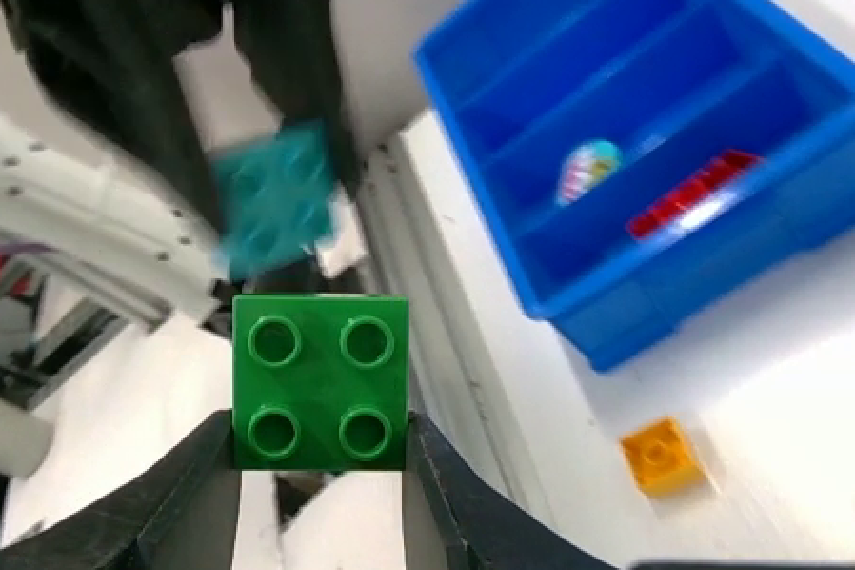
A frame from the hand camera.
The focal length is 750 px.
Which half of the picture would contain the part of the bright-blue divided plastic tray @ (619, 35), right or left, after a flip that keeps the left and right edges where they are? right
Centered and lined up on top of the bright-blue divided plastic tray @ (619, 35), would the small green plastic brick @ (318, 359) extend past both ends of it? no
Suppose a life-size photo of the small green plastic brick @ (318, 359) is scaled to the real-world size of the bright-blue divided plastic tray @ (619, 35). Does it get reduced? no
